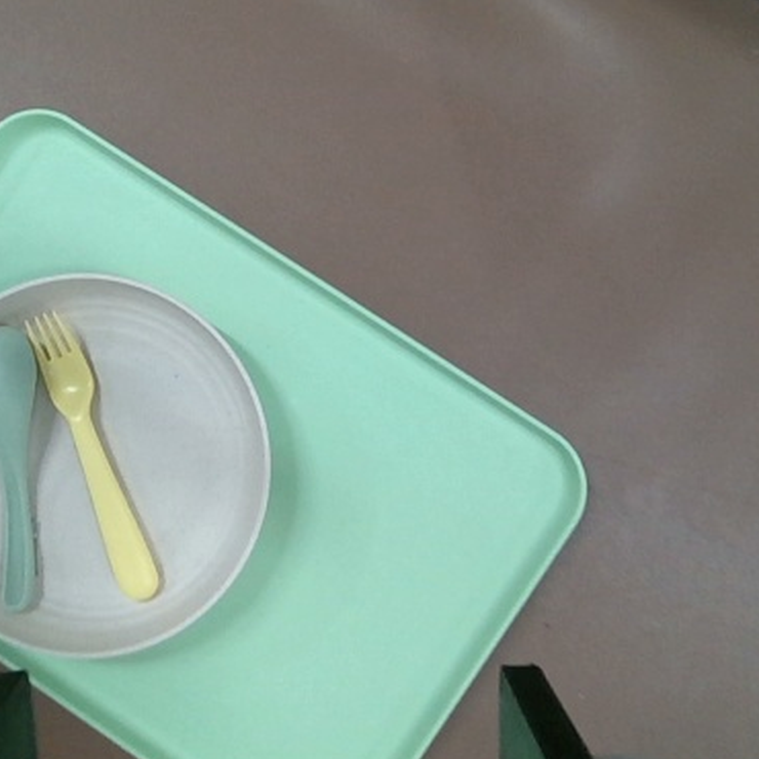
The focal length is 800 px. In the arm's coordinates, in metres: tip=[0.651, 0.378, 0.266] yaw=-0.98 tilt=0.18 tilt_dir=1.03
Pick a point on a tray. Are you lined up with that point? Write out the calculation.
Tray: pixel (427, 503)
Where the gripper would land: (334, 528)
Offset right in the picture ≈ 0.050 m
Offset up in the picture ≈ 0.013 m
Picture right, in the arm's axes = (cos(yaw), sin(yaw)) = (cos(-0.98), sin(-0.98)) = (0.557, -0.830)
Picture up, in the arm's axes = (-sin(yaw), cos(yaw)) = (0.830, 0.557)
Move = offset right · picture right + offset up · picture up = 0.050 · (0.557, -0.830) + 0.013 · (0.830, 0.557) = (0.039, -0.034) m
Goal = tip + move = (0.651, 0.378) + (0.039, -0.034) = (0.690, 0.344) m
Length of the move = √(0.039² + (-0.034)²) = 0.052 m
Lined up (within 0.02 m)? 0.052 ≥ 0.02, so no
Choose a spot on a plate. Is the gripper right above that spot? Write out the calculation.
Plate: pixel (181, 421)
Where the gripper would land: (334, 528)
Offset right in the picture ≈ -0.081 m
Offset up in the picture ≈ 0.058 m
Picture right, in the arm's axes = (cos(yaw), sin(yaw)) = (cos(-0.98), sin(-0.98)) = (0.557, -0.830)
Picture up, in the arm's axes = (-sin(yaw), cos(yaw)) = (0.830, 0.557)
Move = offset right · picture right + offset up · picture up = -0.081 · (0.557, -0.830) + 0.058 · (0.830, 0.557) = (0.003, 0.100) m
Goal = tip + move = (0.651, 0.378) + (0.003, 0.100) = (0.654, 0.478) m
Length of the move = √(0.003² + 0.100²) = 0.100 m
Lined up (within 0.02 m)? 0.100 ≥ 0.02, so no
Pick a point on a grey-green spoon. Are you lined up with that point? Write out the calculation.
Grey-green spoon: pixel (3, 372)
Where the gripper would land: (334, 528)
Offset right in the picture ≈ -0.169 m
Offset up in the picture ≈ 0.084 m
Picture right, in the arm's axes = (cos(yaw), sin(yaw)) = (cos(-0.98), sin(-0.98)) = (0.557, -0.830)
Picture up, in the arm's axes = (-sin(yaw), cos(yaw)) = (0.830, 0.557)
Move = offset right · picture right + offset up · picture up = -0.169 · (0.557, -0.830) + 0.084 · (0.830, 0.557) = (-0.024, 0.187) m
Goal = tip + move = (0.651, 0.378) + (-0.024, 0.187) = (0.627, 0.565) m
Length of the move = √((-0.024)² + 0.187²) = 0.189 m
Lined up (within 0.02 m)? 0.189 ≥ 0.02, so no
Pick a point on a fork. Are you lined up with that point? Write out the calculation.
Fork: pixel (66, 372)
Where the gripper would land: (334, 528)
Offset right in the picture ≈ -0.141 m
Offset up in the picture ≈ 0.085 m
Picture right, in the arm's axes = (cos(yaw), sin(yaw)) = (cos(-0.98), sin(-0.98)) = (0.557, -0.830)
Picture up, in the arm's axes = (-sin(yaw), cos(yaw)) = (0.830, 0.557)
Move = offset right · picture right + offset up · picture up = -0.141 · (0.557, -0.830) + 0.085 · (0.830, 0.557) = (-0.008, 0.164) m
Goal = tip + move = (0.651, 0.378) + (-0.008, 0.164) = (0.643, 0.542) m
Length of the move = √((-0.008)² + 0.164²) = 0.164 m
Lined up (within 0.02 m)? 0.164 ≥ 0.02, so no
